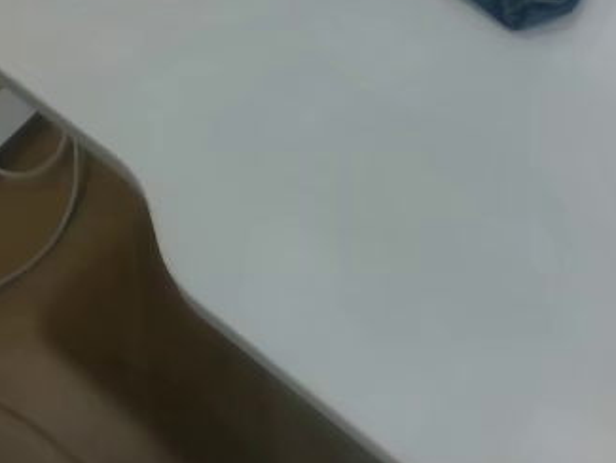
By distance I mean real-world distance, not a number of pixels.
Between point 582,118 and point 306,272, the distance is 0.120 m.
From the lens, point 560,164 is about 0.431 m away.
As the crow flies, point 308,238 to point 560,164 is 0.097 m.
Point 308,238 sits 0.430 m from the camera.
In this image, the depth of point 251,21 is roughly 0.471 m.
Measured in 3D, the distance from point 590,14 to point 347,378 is 0.173 m.
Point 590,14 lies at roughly 0.454 m from the camera.
